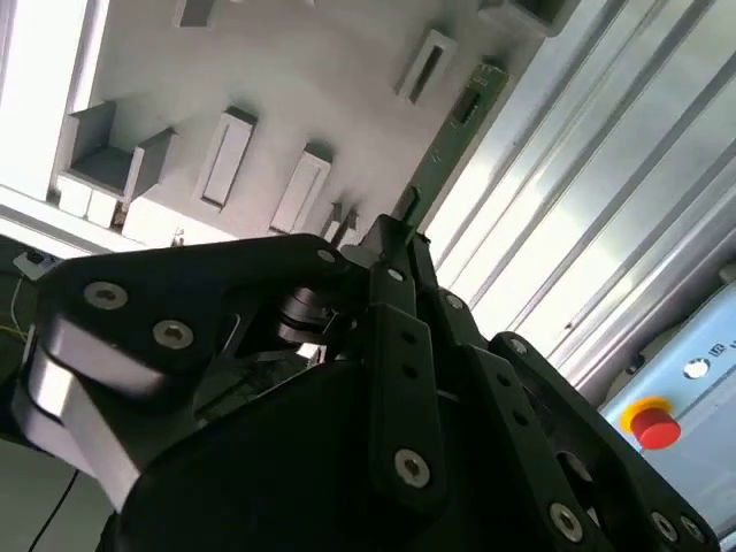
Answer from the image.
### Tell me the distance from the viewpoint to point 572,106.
10.4 in.

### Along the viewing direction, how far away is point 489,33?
9.3 in.

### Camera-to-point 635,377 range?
12.7 in.

